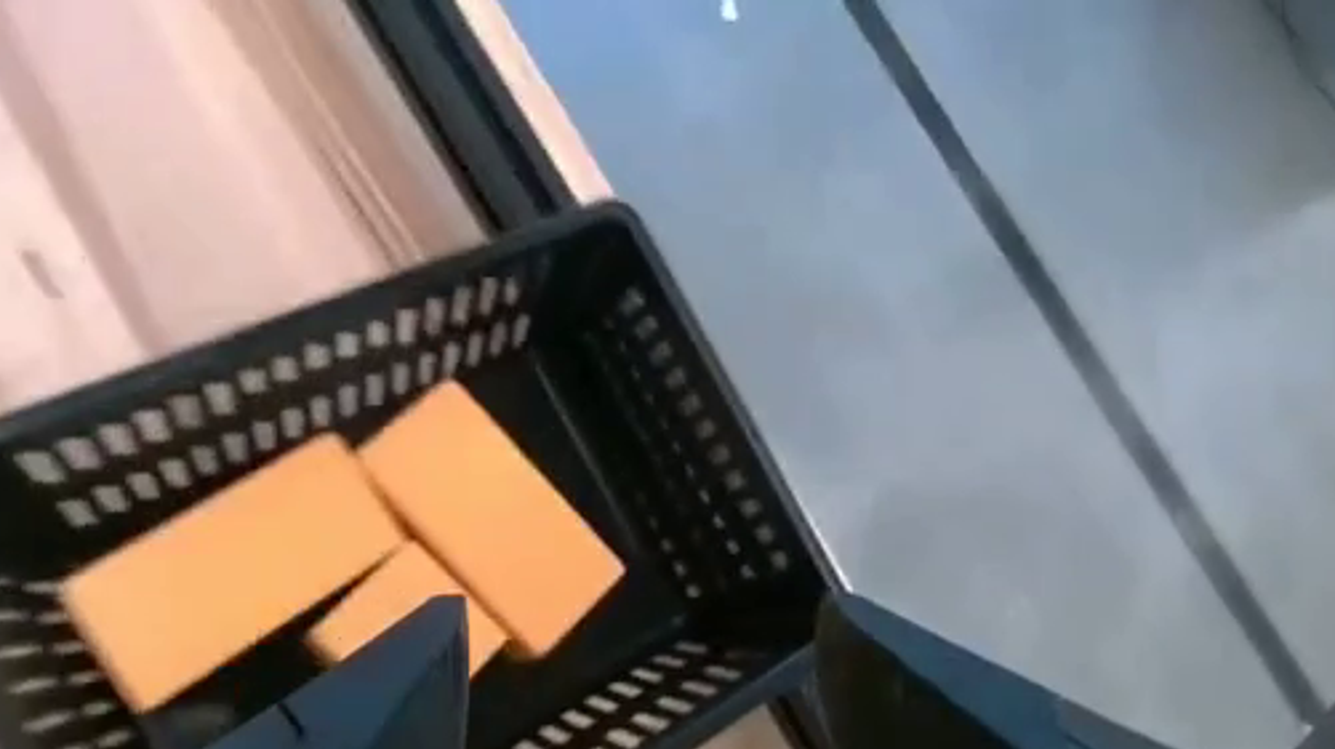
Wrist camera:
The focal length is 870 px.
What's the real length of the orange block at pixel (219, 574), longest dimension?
Estimated 60mm.
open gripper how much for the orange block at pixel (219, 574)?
29mm wide.
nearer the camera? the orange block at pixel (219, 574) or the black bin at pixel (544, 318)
The orange block is the nearer one.
